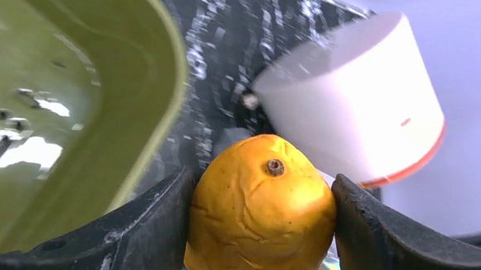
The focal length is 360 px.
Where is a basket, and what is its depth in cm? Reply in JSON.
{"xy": [54, 62], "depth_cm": 36.6}
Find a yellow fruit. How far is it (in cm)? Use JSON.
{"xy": [263, 212], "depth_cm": 11.2}
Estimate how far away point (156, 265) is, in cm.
9.4
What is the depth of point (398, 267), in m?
0.066
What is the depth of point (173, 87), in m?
0.309
